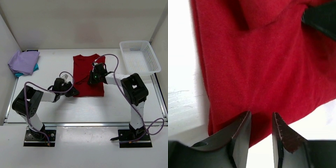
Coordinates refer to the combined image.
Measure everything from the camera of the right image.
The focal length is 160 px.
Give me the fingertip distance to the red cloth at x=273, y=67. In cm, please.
5.0

